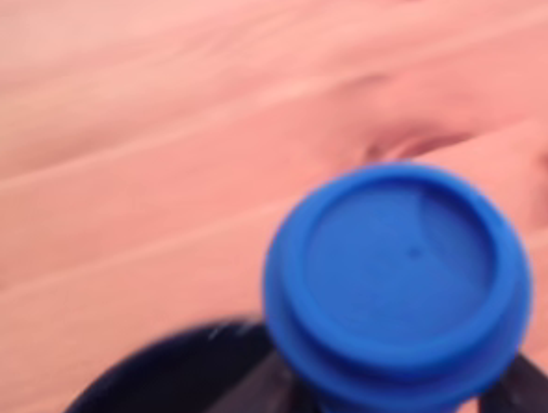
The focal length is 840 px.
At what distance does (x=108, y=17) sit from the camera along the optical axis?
373 mm

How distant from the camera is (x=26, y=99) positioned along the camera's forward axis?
0.349 m

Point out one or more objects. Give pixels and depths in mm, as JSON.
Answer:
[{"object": "blue capsule", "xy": [400, 294], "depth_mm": 108}]

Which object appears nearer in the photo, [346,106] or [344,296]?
[344,296]

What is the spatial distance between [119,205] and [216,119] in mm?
52

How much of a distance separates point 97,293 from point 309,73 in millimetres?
123

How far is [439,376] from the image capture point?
0.102 m

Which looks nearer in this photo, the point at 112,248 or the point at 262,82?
the point at 112,248

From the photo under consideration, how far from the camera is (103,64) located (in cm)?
35.7

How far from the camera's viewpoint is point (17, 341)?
28.6 centimetres

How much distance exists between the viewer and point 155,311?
0.941ft

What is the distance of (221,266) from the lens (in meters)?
0.294

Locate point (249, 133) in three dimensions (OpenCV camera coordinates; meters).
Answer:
(-0.009, -0.029, 0.328)

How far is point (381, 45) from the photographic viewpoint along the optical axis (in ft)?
1.146

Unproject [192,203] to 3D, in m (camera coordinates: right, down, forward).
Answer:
(-0.030, -0.001, 0.311)

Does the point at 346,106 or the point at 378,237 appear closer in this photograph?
the point at 378,237

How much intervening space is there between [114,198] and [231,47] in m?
0.086

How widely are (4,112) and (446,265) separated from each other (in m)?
0.273
